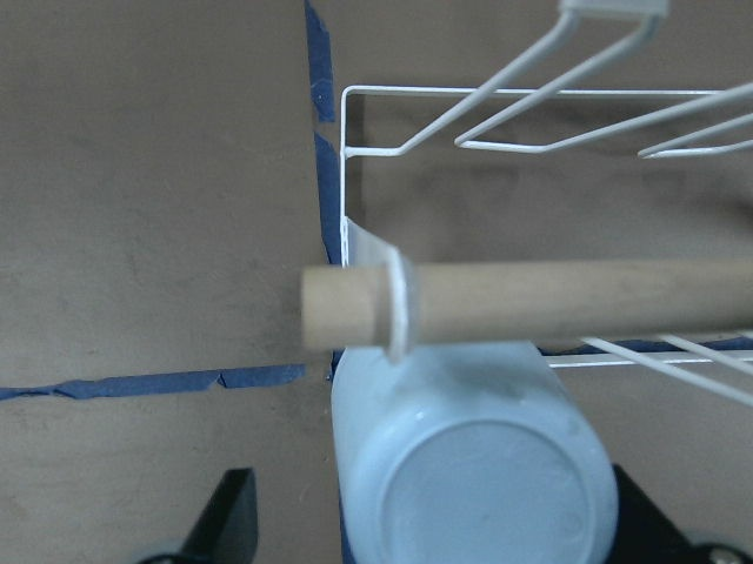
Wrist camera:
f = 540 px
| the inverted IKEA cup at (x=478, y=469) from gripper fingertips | 6 cm |
